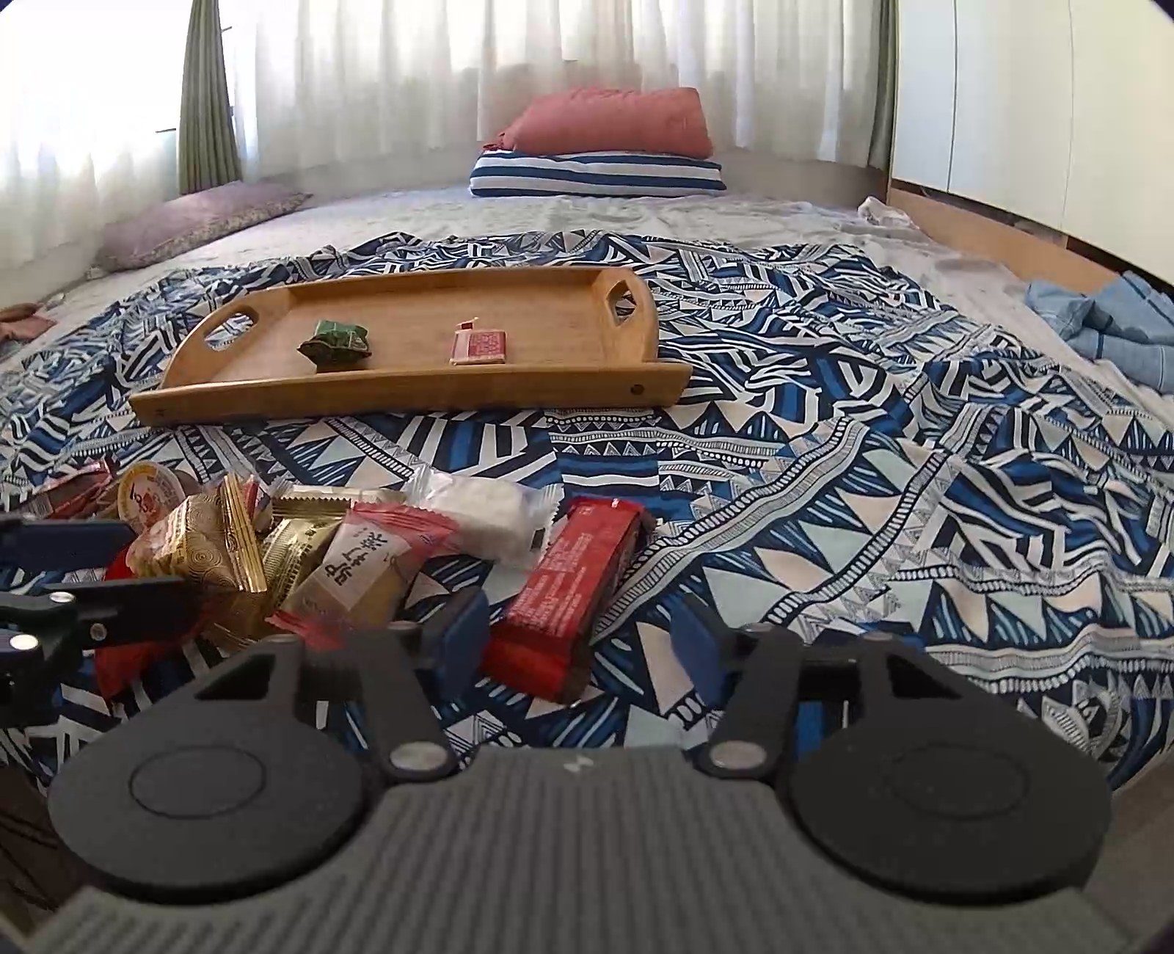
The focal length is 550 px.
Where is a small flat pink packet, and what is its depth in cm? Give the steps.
Position in the image: (478, 346)
Opposite edges: (453, 343), (505, 343)
Span in pixels = 505 - 453 = 52 px
Real span ≈ 3.6 cm
Distance from the camera = focal length × real span / span in pixels = 550 × 3.6 / 52 = 38.1 cm
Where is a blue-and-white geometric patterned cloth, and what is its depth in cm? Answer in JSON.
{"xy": [844, 456], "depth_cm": 26.1}
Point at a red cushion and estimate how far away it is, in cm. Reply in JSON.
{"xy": [608, 122], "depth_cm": 119.5}
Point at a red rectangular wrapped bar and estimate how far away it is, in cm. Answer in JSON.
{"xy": [569, 595], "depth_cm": 16.9}
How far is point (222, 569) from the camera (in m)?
0.145
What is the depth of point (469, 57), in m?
1.330
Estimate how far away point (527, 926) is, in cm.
3.4
